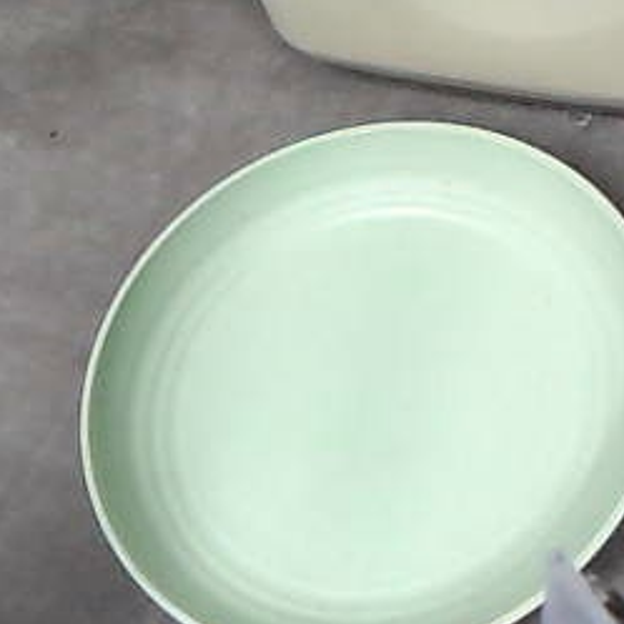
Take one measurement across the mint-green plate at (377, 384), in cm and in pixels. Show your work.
Physical size ≈ 19.4 cm
Edges: (151, 593), (599, 196)
Size in pixels = √((599 − 151)² + (593 − 196)²) = 599 px
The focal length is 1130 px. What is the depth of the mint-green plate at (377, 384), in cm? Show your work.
Depth = focal length × physical size / size in pixels = 1130 × 19.4 / 599 = 36.6 cm
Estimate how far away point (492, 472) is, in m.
0.361
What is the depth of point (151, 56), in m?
0.505
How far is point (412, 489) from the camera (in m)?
0.369
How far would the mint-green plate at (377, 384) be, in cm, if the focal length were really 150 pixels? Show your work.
Depth = focal length × physical size / size in pixels = 150 × 19.4 / 599 = 4.9 cm
